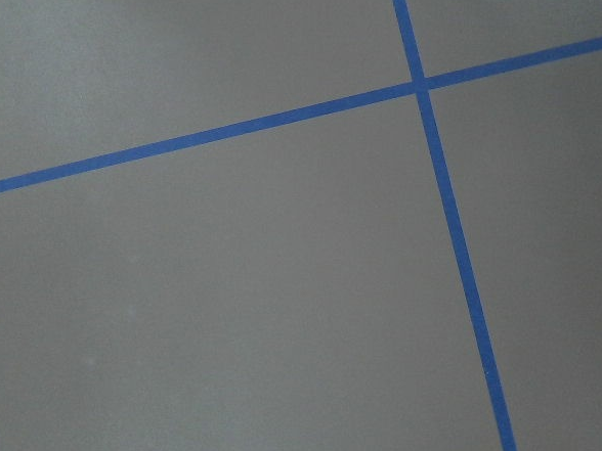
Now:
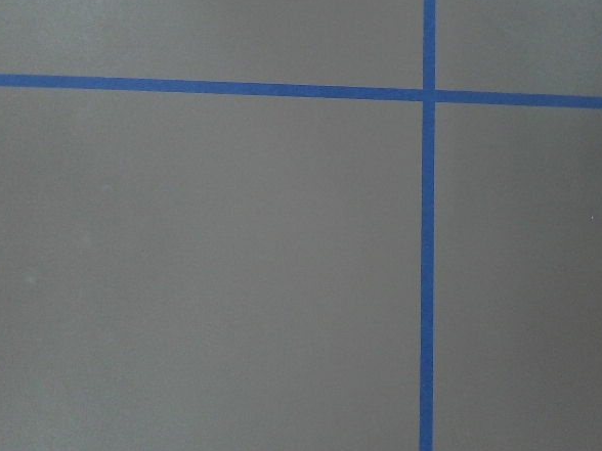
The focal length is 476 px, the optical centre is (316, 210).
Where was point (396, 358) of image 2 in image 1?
[454, 353]
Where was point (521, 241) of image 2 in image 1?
[551, 207]
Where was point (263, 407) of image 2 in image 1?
[337, 430]
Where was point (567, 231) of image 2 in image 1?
[596, 184]
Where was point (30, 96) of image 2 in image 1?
[43, 191]
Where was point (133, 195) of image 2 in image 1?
[162, 259]
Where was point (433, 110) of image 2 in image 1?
[428, 100]
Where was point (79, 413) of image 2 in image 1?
out of view
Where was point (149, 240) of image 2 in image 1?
[189, 298]
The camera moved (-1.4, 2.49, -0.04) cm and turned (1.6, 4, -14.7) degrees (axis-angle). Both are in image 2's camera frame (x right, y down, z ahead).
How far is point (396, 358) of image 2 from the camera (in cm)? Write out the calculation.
In image 1: (454, 353)
Lens distortion: small
Without the rotation = (454, 353) rotated by (-1.6, -4, 14.7) degrees = (378, 391)
Parallax in y = 391 - 358 = 33 px
Pixels from centre = 391 - 210 = 181 px
Depth = (focal length × move down - pixels from centre × move ahead) / parallax = (476 × 2.49 - 181 × (-0.04)) / 33 = (1185.24 - (-7.24)) / 33 = 1192.48 / 33 = 36.1 cm
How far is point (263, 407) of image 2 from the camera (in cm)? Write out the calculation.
In image 1: (337, 430)
Lens distortion: small
Without the rotation = (337, 430) rotated by (-1.6, -4, 14.7) degrees = (245, 441)
Parallax in y = 441 - 407 = 34 px
Pixels from centre = 441 - 210 = 231 px
Depth = (focal length × move down - pixels from centre × move ahead) / parallax = (476 × 2.49 - 231 × (-0.04)) / 34 = (1185.24 - (-9.24)) / 34 = 1194.48 / 34 = 35.1 cm
